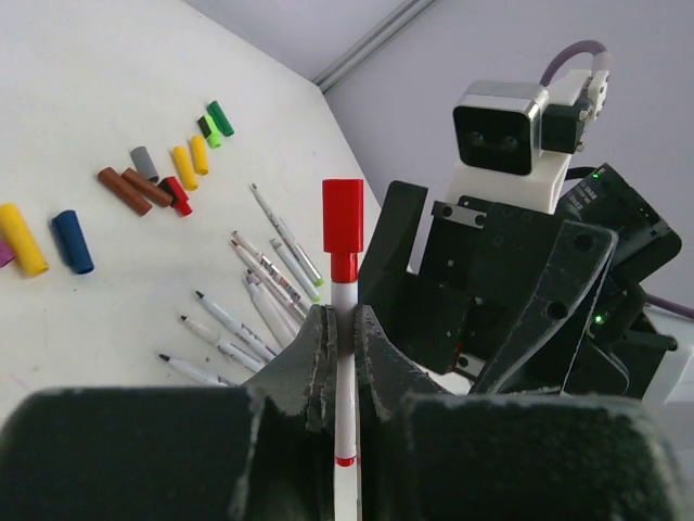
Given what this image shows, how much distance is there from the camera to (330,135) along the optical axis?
2.508ft

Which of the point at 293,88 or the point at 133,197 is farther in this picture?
the point at 293,88

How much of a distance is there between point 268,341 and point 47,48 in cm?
29.4

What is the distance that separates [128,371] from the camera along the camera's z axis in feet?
0.85

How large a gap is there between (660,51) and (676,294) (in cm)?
35.7

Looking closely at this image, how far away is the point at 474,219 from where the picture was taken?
228 mm

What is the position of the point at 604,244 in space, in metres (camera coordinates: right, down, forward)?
(0.108, -0.008, 0.177)

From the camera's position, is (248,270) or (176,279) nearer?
(176,279)

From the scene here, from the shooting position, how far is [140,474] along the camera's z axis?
0.03 meters

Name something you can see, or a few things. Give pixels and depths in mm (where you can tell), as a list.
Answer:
- loose caps (145,187): 332 mm
- yellow cap (21,239): 235 mm
- blue cap (73,241): 262 mm
- white pen (344,375)

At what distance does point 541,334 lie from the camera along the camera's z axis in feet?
0.57

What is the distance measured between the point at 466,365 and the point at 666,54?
66.7cm

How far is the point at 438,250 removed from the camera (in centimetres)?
24.2

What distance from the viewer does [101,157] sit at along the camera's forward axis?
0.32m

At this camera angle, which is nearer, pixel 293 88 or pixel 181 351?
pixel 181 351

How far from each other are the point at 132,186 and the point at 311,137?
0.40 metres

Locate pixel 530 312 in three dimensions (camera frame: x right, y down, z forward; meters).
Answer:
(0.077, 0.020, 0.179)

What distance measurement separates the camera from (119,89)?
37.7 cm
